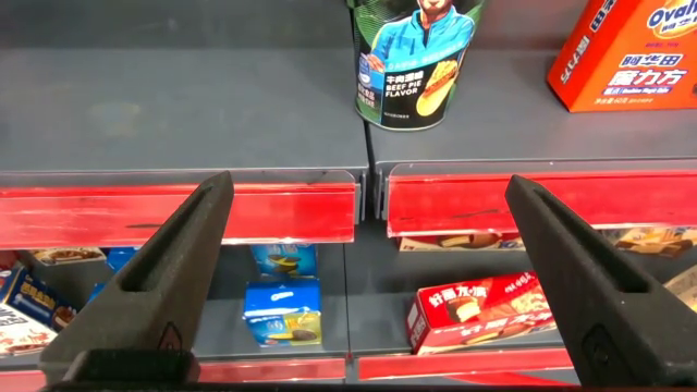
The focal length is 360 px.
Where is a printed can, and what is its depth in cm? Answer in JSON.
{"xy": [412, 33], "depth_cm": 18.3}
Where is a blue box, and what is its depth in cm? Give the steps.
Location: (281, 317)
Edge pixels: (243, 315), (319, 311)
Size in pixels = √((319 - 243)² + (315 - 311)²) = 76 px
Real size ≈ 9.2 cm
Distance from the camera = focal length · real size / size in pixels = 360 · 9.2 / 76 = 43.6 cm
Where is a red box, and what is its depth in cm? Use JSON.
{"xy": [465, 314], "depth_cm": 45.3}
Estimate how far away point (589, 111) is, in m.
0.243
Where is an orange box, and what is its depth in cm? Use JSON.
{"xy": [625, 64], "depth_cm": 21.8}
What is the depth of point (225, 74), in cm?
27.0
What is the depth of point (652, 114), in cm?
24.3
